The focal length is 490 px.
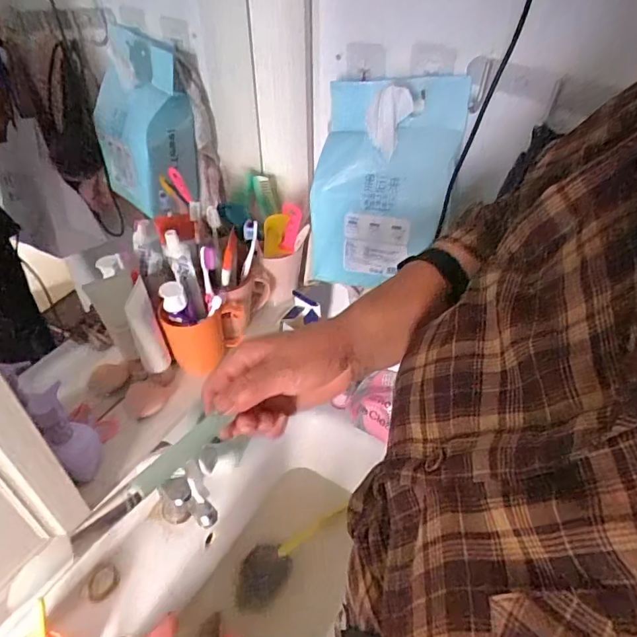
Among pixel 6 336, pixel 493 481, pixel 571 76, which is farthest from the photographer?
pixel 6 336

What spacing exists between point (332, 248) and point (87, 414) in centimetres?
41.8

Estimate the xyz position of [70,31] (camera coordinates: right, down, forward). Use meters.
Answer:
(-0.439, -0.508, 0.869)

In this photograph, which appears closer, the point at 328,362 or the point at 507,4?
the point at 328,362

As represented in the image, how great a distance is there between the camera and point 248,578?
2.850 feet

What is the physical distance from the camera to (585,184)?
26.6 cm

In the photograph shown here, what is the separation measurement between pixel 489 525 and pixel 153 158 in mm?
776

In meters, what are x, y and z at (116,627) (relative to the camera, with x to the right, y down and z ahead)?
(-0.299, 0.458, 0.728)

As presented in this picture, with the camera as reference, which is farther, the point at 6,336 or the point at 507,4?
the point at 6,336

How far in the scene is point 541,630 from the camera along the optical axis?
17.7cm

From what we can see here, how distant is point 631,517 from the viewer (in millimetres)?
164

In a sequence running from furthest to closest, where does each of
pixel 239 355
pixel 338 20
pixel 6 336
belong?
1. pixel 6 336
2. pixel 338 20
3. pixel 239 355

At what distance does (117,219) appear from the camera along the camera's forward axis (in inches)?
41.19

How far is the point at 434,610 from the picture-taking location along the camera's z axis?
0.702 feet

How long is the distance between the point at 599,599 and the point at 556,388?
8.2 cm

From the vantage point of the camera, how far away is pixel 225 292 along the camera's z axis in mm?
702

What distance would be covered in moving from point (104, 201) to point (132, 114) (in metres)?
0.25

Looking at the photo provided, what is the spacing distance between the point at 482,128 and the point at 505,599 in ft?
1.65

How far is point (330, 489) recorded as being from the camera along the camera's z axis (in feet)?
3.19

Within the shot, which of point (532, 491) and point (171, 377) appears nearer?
point (532, 491)

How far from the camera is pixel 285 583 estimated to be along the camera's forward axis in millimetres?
880

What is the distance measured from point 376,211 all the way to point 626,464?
1.665ft

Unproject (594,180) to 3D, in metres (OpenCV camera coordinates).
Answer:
(0.148, -0.074, 0.263)
